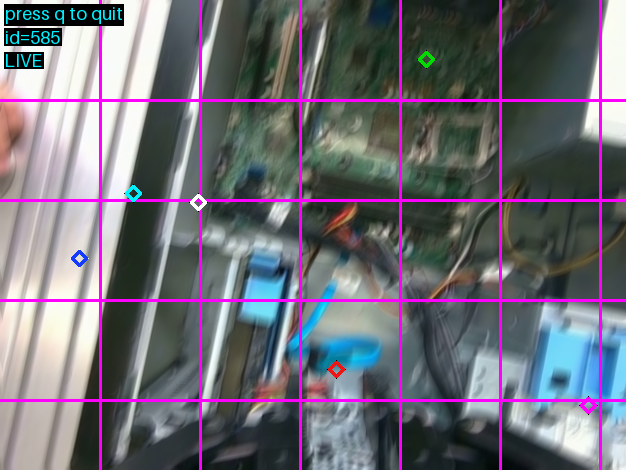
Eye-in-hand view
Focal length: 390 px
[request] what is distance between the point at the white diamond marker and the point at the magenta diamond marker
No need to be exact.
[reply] approximately 32cm
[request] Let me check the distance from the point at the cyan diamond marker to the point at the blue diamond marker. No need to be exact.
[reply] approximately 22cm
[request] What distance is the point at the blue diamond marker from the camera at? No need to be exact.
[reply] approximately 39cm
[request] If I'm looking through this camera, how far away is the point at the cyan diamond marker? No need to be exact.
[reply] approximately 22cm
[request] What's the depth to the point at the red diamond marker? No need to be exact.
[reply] approximately 39cm
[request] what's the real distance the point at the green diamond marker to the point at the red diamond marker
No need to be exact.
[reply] approximately 32cm
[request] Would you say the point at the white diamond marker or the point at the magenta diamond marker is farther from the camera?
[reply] the point at the white diamond marker
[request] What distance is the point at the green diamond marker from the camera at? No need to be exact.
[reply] approximately 38cm
